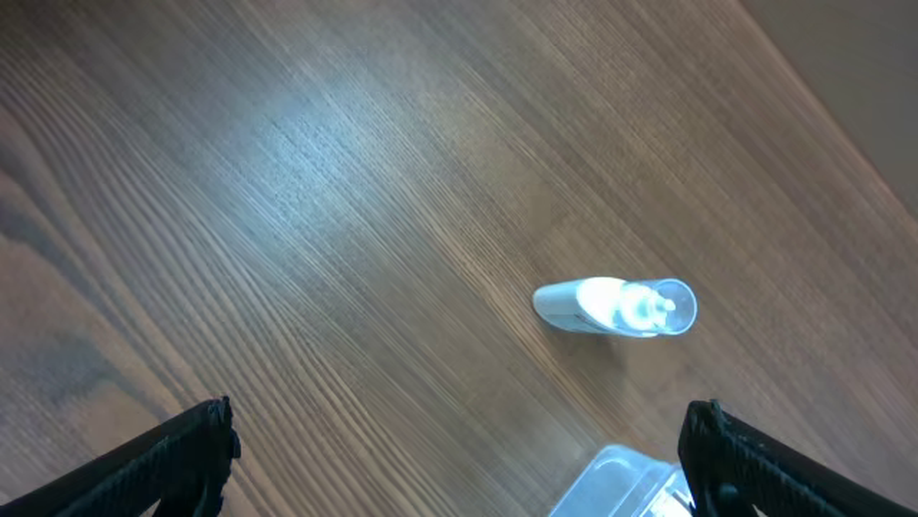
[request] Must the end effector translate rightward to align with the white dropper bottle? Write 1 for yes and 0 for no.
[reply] 1
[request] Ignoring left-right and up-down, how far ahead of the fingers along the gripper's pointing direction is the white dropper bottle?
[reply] 17.1 cm
